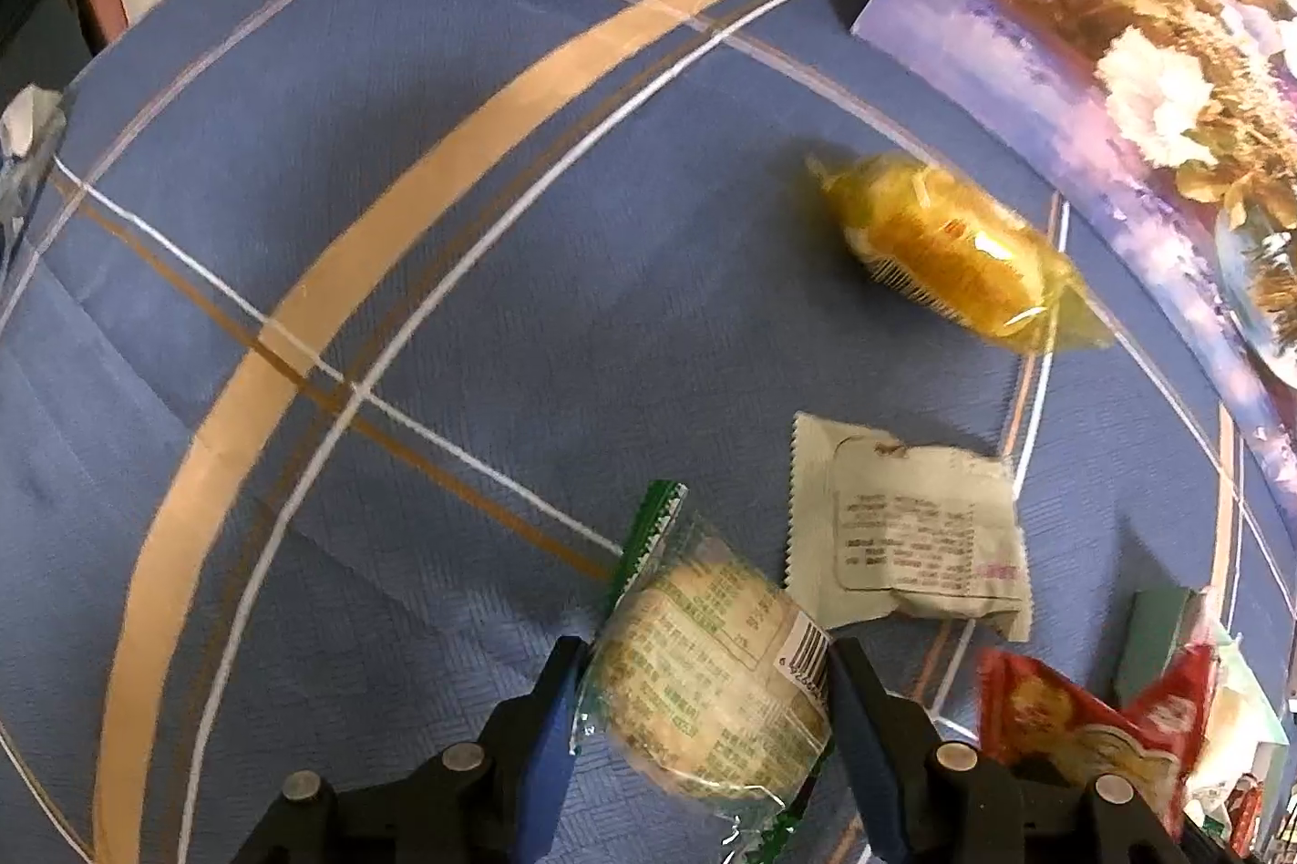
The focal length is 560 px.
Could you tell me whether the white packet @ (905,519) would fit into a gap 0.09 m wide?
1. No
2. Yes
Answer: 2.
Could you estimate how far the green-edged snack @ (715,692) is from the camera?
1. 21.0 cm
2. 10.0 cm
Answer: 2.
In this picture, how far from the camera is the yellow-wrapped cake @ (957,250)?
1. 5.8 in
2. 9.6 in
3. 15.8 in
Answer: 1.
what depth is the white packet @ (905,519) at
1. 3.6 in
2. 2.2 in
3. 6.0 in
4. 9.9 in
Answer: 3.
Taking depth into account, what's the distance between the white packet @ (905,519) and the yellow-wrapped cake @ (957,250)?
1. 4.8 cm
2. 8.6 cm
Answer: 2.
